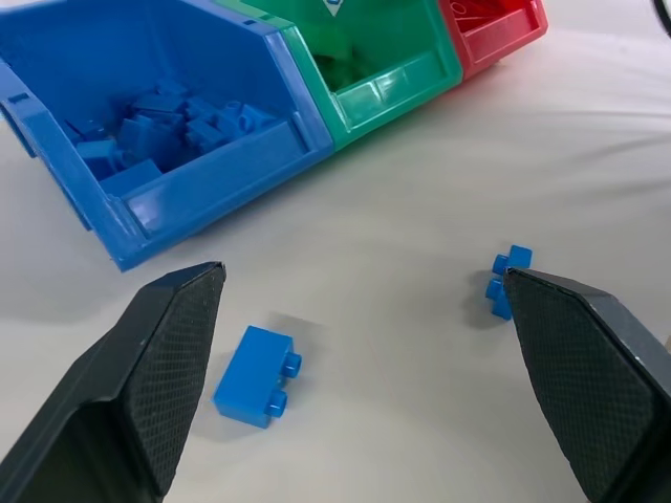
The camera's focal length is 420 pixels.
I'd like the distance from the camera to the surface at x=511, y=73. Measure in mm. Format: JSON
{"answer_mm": 342}

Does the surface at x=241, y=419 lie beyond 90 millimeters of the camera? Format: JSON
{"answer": true}

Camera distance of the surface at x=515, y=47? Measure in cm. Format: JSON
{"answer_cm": 32.1}

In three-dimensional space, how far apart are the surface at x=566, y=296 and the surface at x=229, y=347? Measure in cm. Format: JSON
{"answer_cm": 13.7}

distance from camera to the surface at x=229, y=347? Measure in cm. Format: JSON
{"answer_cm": 17.6}

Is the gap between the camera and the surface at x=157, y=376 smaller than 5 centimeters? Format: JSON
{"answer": false}

